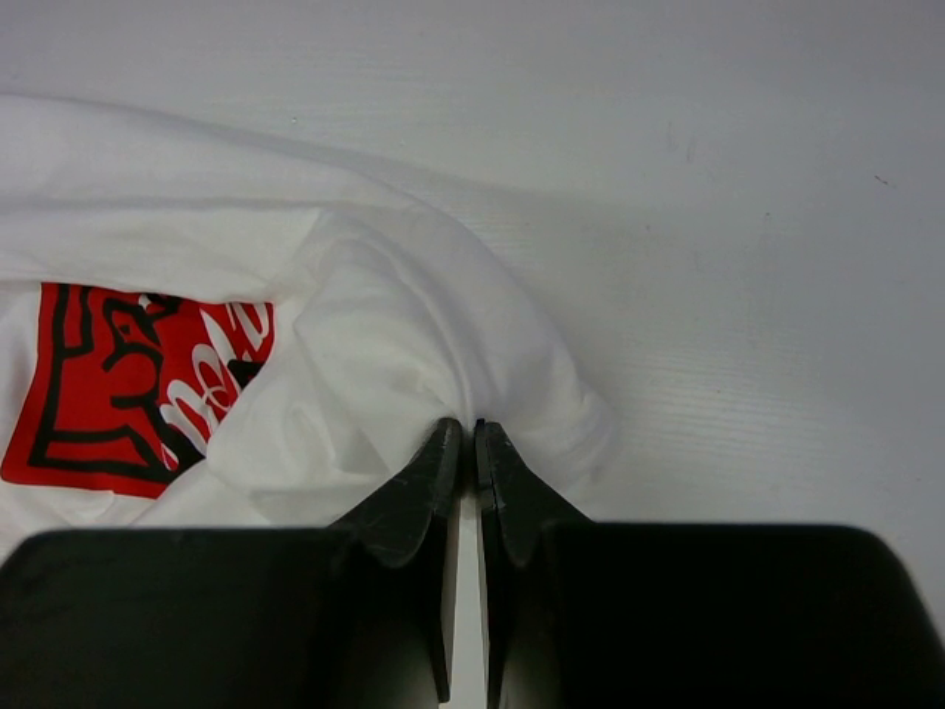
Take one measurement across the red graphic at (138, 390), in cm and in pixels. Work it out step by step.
True span ≈ 11.1 cm
Opposite edges: (127, 495), (150, 293)
Span in the image = √((150 − 127)² + (495 − 293)²) = 203 px
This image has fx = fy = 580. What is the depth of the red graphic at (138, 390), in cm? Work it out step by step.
Depth = focal length × true span ÷ span in the image = 580 × 11.1 ÷ 203 = 31.7 cm
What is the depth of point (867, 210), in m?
0.27
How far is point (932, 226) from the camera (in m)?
0.27
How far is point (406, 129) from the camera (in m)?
0.31
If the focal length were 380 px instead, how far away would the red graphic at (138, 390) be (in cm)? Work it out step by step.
Depth = focal length × true span ÷ span in the image = 380 × 11.1 ÷ 203 = 20.8 cm
